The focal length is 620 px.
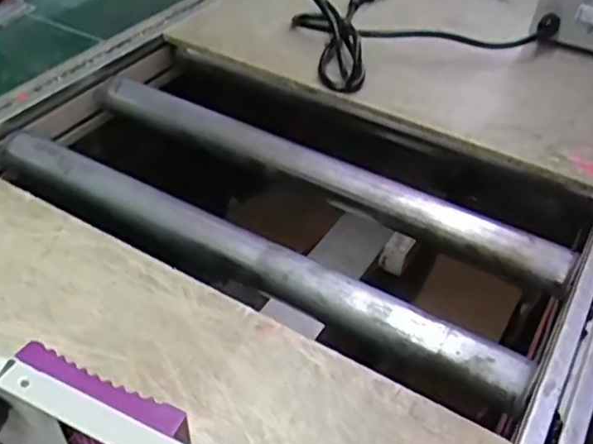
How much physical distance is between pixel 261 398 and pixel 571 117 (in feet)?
1.732

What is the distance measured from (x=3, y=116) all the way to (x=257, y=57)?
0.321 metres

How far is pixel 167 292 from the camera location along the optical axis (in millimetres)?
516

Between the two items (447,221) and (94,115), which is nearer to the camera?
(447,221)

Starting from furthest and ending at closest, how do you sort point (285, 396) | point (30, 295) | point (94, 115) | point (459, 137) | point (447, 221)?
point (94, 115) > point (459, 137) > point (447, 221) > point (30, 295) > point (285, 396)

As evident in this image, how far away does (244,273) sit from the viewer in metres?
0.578

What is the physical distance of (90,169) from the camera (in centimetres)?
65.6

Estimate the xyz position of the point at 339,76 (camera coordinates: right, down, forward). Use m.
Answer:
(0.053, -0.181, 0.769)

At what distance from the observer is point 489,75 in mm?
806

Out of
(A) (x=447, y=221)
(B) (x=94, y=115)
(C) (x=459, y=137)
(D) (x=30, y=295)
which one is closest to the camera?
(D) (x=30, y=295)

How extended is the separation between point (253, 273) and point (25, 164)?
11.78 inches

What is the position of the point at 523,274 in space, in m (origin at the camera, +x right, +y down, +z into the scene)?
(0.225, 0.052, 0.610)

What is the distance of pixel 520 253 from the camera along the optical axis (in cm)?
60.3

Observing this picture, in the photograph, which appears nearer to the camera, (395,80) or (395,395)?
(395,395)

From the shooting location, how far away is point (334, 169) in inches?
26.88

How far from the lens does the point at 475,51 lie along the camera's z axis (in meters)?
0.829

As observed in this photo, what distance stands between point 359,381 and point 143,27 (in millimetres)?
626

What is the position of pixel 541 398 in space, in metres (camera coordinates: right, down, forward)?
(0.180, 0.130, 0.452)

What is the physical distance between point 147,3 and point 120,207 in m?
0.439

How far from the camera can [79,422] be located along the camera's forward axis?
26.5 centimetres

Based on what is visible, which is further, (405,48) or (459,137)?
(405,48)

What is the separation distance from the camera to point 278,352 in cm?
47.6

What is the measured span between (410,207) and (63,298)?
34.7 cm
